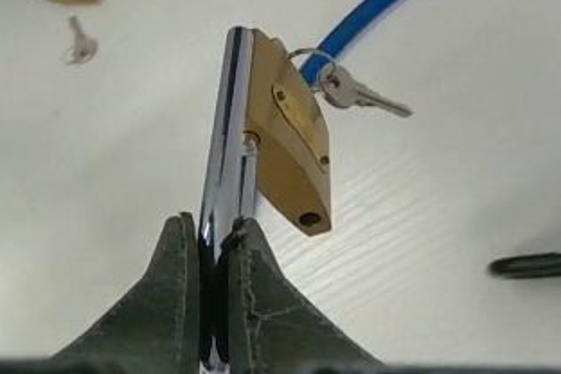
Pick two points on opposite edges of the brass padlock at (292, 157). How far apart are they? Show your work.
Real span ≈ 6.8 cm
Edges: (267, 36), (308, 235)
Span in the image = √((308 − 267)² + (235 − 36)²) = 203 px
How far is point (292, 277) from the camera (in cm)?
40.1
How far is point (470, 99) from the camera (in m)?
0.38
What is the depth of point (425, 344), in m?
0.36
